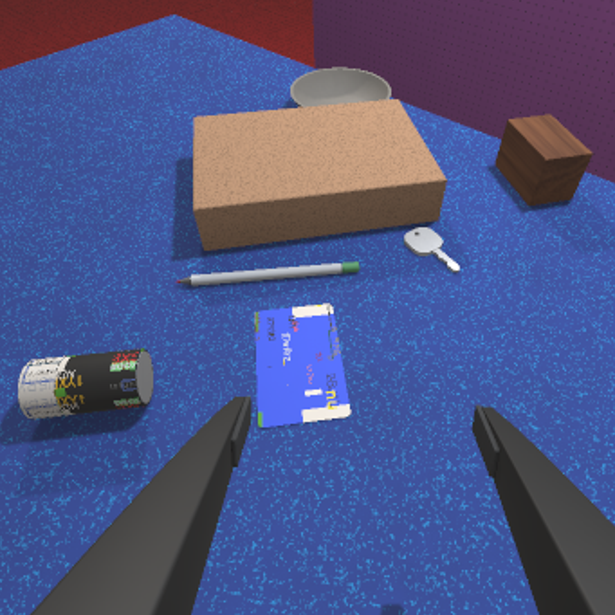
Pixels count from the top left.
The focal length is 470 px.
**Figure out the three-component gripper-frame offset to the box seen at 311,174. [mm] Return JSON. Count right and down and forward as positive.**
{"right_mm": -35, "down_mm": -62, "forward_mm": 218}

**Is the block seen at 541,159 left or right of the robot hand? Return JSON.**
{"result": "right"}

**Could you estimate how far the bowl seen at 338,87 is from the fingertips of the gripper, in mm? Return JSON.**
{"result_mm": 444}

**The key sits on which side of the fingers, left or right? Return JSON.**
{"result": "right"}

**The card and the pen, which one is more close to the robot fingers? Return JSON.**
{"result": "card"}

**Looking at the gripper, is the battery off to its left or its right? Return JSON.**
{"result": "left"}

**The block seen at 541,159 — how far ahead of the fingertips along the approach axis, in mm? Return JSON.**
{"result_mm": 238}

